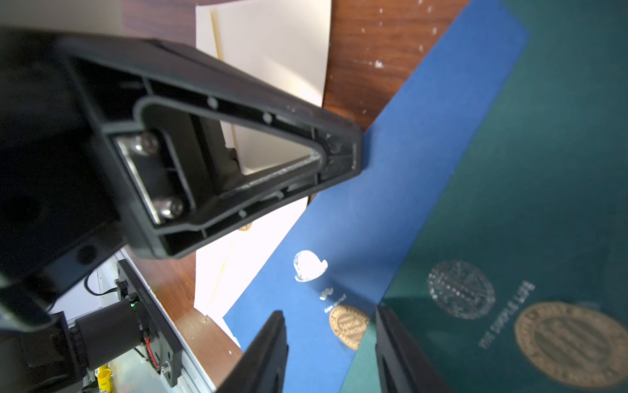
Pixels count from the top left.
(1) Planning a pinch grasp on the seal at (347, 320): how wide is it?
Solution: I'd estimate 1.9 centimetres.
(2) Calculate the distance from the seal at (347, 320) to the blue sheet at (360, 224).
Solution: That's roughly 4.8 centimetres.
